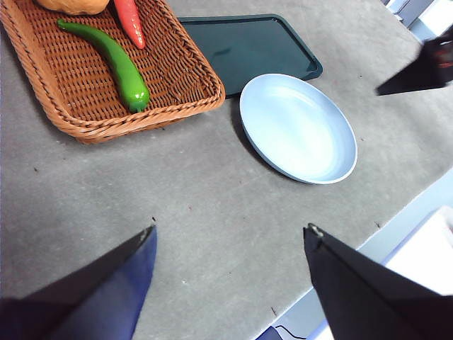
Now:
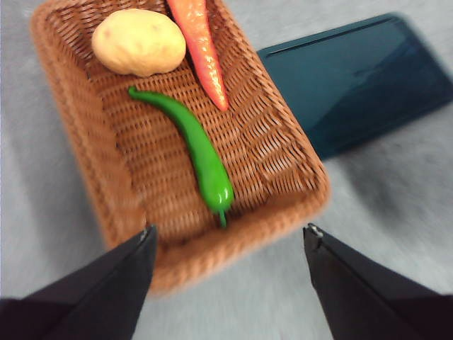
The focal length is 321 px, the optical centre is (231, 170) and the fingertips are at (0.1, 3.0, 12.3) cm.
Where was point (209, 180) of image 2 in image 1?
[128, 82]
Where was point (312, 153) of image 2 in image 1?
[212, 70]
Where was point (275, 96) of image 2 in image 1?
[183, 32]
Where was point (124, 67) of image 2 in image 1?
[55, 1]
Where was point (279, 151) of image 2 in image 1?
[186, 73]
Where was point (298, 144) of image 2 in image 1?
[201, 64]
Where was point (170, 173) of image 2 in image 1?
[93, 84]
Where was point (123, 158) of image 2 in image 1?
[51, 68]
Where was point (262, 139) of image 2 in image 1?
[172, 66]
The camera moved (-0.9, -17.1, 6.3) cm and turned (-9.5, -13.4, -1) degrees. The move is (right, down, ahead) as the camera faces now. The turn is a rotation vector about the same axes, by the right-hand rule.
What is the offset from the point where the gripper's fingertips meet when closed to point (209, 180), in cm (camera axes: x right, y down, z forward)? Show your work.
Same point in image 1: (128, 82)
Lens distortion: small
With the camera's turn undone = (128, 82) rotated by (9.5, 13.4, 1) degrees = (205, 26)
Shift in y = 26 - 180 = -154 px
Pixels from centre = 26 - 170 = -144 px
Depth = (focal length * move down - pixels from centre * move ahead) / shift = (321 * (-17.1) - (-144) * 6.3) / (-154) = (-5489.1 - (-907.2)) / (-154) = -4581.9 / (-154) = 29.8 cm
Right of the camera = (x - centre x) * depth / focal length = (209 - 231) * 29.8 / 321 = -2.0 cm
Down from the camera = (y - centre y) * depth / focal length = (180 - 170) * 29.8 / 321 = 0.9 cm
From the fingertips = (right, down, depth) - fingertips = (-2.0, 0.9, 29.8) - (0.1, 3.0, 12.3) = (-2.1, -2.1, 17.5) cm
Is that point where the fingertips would close? no
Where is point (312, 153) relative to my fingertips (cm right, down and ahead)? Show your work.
Same point in image 1: (212, 70)
Lens distortion: small
With the camera's turn undone = (212, 70) rotated by (9.5, 13.4, 1) degrees = (292, 6)
Shift in y = 6 - 153 = -147 px
Pixels from centre = 6 - 170 = -164 px
Depth = (focal length * move down - pixels from centre * move ahead) / shift = (321 * (-17.1) - (-164) * 6.3) / (-147) = (-5489.1 - (-1033.2)) / (-147) = -4455.9 / (-147) = 30.3 cm
Right of the camera = (x - centre x) * depth / focal length = (312 - 231) * 30.3 / 321 = 7.6 cm
Down from the camera = (y - centre y) * depth / focal length = (153 - 170) * 30.3 / 321 = -1.6 cm
From the fingertips = (right, down, depth) - fingertips = (7.6, -1.6, 30.3) - (0.1, 3.0, 12.3) = (7.5, -4.6, 18.0) cm
Is that point where the fingertips would close? no
